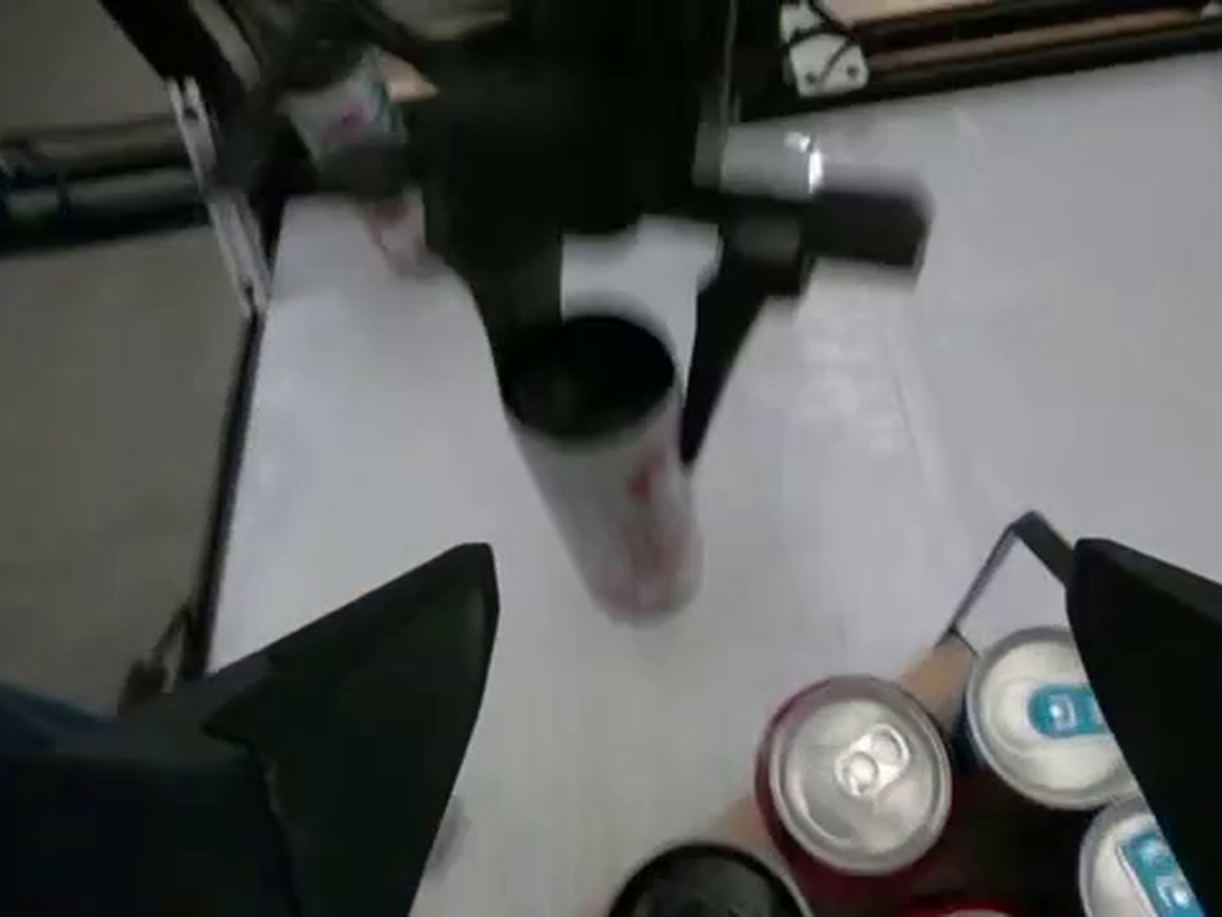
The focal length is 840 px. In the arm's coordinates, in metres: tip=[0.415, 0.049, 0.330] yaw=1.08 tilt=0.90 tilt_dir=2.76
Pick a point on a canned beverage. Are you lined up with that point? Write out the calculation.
Canned beverage: at (851, 790)
Going straight down, the gripper lands at: (809, 798)
Gap right in the image ≈ 0.013 m
Gap up in the image ≈ 0.001 m
Image right, in the arm's axes = (cos(yaw), sin(yaw)) = (cos(1.08), sin(1.08)) = (0.471, 0.882)
Image up, in the arm's axes = (-sin(yaw), cos(yaw)) = (-0.882, 0.471)
Move = gap right · image right + gap up · image up = 0.013 · (0.471, 0.882) + 0.001 · (-0.882, 0.471) = (0.005, 0.012) m
Goal = tip + move = (0.415, 0.049) + (0.005, 0.012) = (0.420, 0.061) m
Length of the move = √(0.005² + 0.012²) = 0.013 m
Lined up (within 0.02 m)? 0.013 < 0.02, so yes
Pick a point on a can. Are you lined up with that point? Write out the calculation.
Can: at (1118, 877)
Going straight down, the gripper lands at: (809, 798)
Gap right in the image ≈ 0.082 m
Gap up in the image ≈ -0.023 m
Image right, in the arm's axes = (cos(yaw), sin(yaw)) = (cos(1.08), sin(1.08)) = (0.471, 0.882)
Image up, in the arm's axes = (-sin(yaw), cos(yaw)) = (-0.882, 0.471)
Move = gap right · image right + gap up · image up = 0.082 · (0.471, 0.882) + (-0.023) · (-0.882, 0.471) = (0.059, 0.061) m
Goal = tip + move = (0.415, 0.049) + (0.059, 0.061) = (0.474, 0.110) m
Length of the move = √(0.059² + 0.061²) = 0.085 m
Lined up (within 0.02 m)? 0.085 ≥ 0.02, so no
